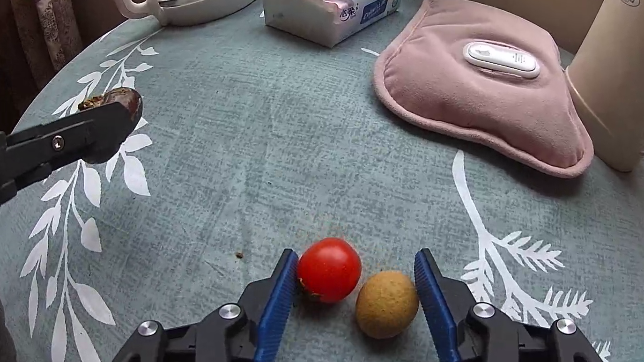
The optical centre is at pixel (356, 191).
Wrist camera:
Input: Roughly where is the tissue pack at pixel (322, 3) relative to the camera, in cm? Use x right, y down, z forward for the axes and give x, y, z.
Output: (-2.6, -14.9, 20.2)
